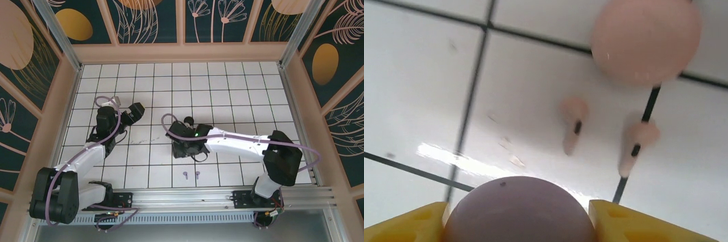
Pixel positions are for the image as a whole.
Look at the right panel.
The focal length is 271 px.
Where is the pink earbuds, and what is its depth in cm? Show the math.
Position in the image: (573, 121)
Endpoints: (573, 95), (573, 150)
Size in pixels = 150 - 95 = 55 px
Real size ≈ 3.1 cm
Depth = focal length · real size / size in pixels = 271 · 3.1 / 55 = 15.3 cm
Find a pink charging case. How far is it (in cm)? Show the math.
Position in the image: (646, 30)
Endpoints: (596, 17), (697, 48)
Size in pixels = √((697 - 596)² + (48 - 17)²) = 106 px
Real size ≈ 5.1 cm
Depth = focal length · real size / size in pixels = 271 · 5.1 / 106 = 13.0 cm
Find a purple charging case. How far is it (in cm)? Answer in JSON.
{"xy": [519, 240], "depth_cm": 7.2}
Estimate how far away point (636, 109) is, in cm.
14.9
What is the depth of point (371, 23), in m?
0.166
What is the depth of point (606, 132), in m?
0.154
